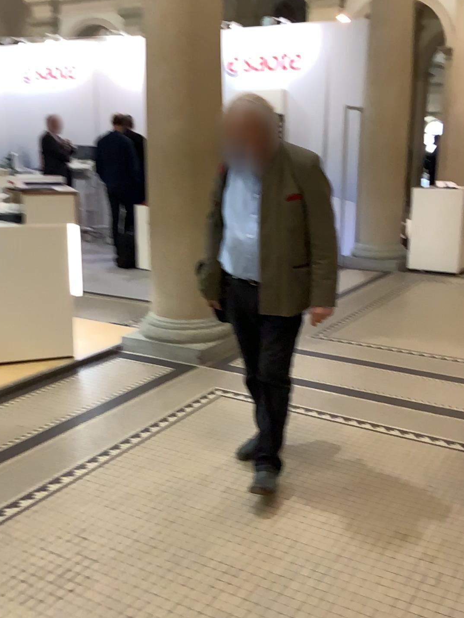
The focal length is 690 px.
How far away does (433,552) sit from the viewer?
8.43ft

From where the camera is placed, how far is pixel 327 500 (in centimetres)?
295

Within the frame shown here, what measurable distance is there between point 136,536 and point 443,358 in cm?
282

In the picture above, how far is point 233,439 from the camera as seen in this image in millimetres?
3566

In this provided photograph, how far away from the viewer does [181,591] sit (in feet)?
7.75

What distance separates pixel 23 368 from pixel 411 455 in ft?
8.36

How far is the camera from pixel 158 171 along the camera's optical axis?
471 cm

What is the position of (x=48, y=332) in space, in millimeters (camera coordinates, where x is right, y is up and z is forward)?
(-1241, -162, 4720)

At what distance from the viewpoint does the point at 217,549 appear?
8.53ft

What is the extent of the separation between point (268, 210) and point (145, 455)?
137 cm

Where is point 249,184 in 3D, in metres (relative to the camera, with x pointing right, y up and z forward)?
(0.07, 0.53, 2.89)

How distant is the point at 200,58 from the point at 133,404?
2317 mm

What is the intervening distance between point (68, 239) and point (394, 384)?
7.69 feet

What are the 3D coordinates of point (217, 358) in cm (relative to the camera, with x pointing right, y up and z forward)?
(-10, -34, 476)

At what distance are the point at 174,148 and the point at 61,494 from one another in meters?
2.50

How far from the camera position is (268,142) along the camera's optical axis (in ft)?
9.24

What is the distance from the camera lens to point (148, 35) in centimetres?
450

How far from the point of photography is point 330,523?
277 cm
